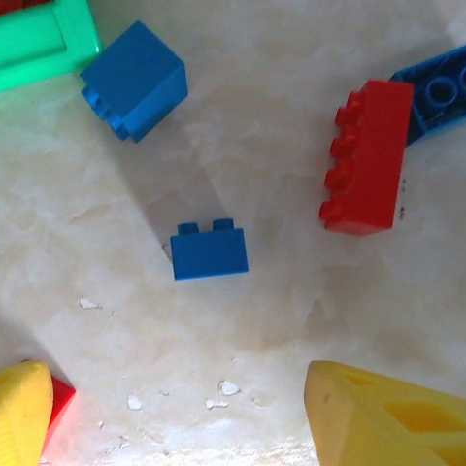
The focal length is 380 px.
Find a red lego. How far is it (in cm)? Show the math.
Pixel: (374, 120)
Edge pixels: (354, 234), (377, 81)
Size in the image = √((377 − 354)² + (234 − 81)²) = 155 px
Actual size ≈ 6.7 cm
Depth = focal length × actual size / size in the image = 380 × 6.7 / 155 = 16.4 cm
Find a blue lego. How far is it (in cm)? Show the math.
Pixel: (136, 82)
Edge pixels: (99, 117), (170, 49)
Size in the image = √((170 − 99)² + (117 − 49)²) = 98 px
Actual size ≈ 4.5 cm
Depth = focal length × actual size / size in the image = 380 × 4.5 / 98 = 17.4 cm
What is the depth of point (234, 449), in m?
0.180
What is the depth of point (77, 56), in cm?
17.6
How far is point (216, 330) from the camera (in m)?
0.189
